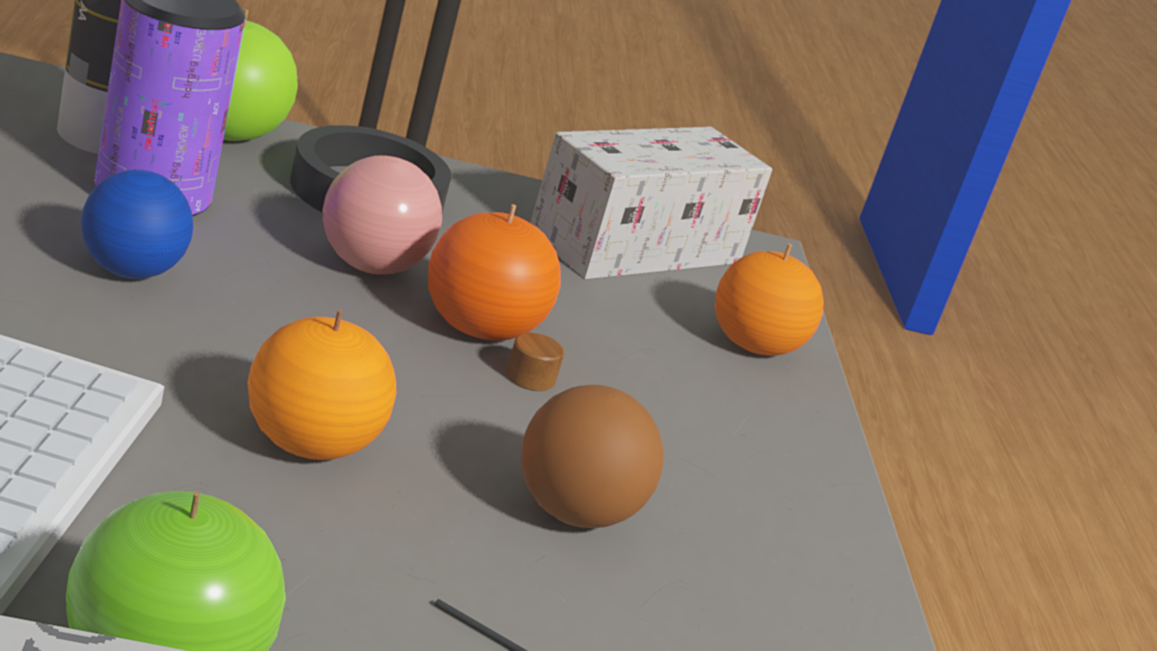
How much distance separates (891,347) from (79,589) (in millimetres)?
2085

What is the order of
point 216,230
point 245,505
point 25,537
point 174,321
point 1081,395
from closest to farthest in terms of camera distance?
point 25,537 → point 245,505 → point 174,321 → point 216,230 → point 1081,395

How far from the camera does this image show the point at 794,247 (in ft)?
3.871

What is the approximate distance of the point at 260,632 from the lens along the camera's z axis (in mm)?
618

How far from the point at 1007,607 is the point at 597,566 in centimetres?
136.5

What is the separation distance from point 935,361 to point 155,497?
2077 mm

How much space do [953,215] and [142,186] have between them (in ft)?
6.120

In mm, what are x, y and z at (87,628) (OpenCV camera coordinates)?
(-173, 107, 605)

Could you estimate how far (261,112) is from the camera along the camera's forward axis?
105.6 cm

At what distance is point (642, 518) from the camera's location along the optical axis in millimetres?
831

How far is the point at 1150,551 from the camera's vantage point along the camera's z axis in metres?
2.248

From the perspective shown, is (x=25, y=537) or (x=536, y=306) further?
(x=536, y=306)

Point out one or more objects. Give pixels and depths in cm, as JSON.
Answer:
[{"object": "can", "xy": [171, 91], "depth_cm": 92.7}, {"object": "cylinder", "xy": [535, 362], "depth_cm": 90.3}]

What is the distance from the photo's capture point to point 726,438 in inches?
36.29

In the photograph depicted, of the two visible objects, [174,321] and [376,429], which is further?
[174,321]

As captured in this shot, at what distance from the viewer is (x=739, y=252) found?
3.690 feet

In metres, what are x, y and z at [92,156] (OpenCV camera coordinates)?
(-0.286, -0.099, 1.016)

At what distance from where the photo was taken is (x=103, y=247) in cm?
87.4
